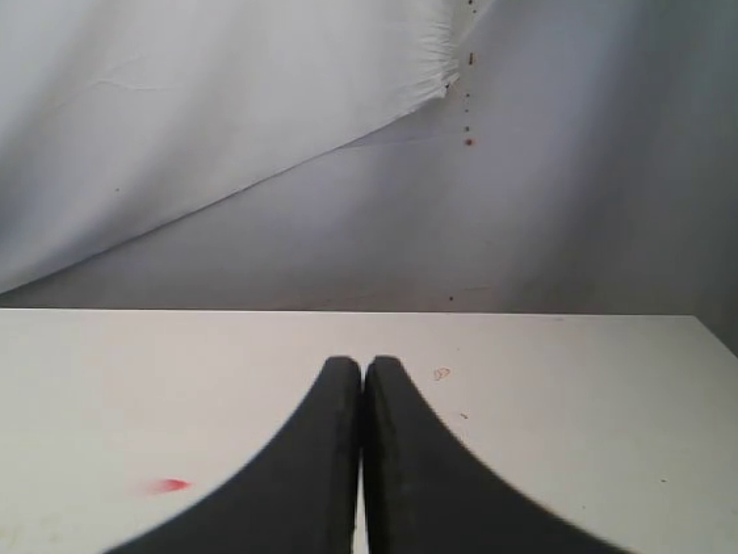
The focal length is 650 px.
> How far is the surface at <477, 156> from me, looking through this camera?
818 millimetres.
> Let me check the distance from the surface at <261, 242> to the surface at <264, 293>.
77 millimetres.
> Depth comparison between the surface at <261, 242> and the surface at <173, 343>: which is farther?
The surface at <261, 242>.
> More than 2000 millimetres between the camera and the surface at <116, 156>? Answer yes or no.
No.
